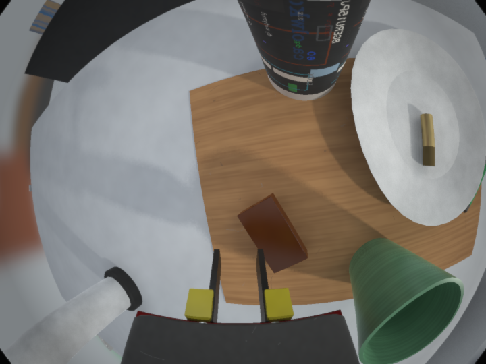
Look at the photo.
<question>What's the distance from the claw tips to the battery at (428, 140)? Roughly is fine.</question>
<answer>20 cm</answer>
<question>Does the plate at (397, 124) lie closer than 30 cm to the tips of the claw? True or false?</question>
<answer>True</answer>
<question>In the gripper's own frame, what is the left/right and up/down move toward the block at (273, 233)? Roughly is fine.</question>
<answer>3 cm to the right / 0 cm up</answer>
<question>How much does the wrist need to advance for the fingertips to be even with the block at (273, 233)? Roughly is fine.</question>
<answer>2 cm</answer>
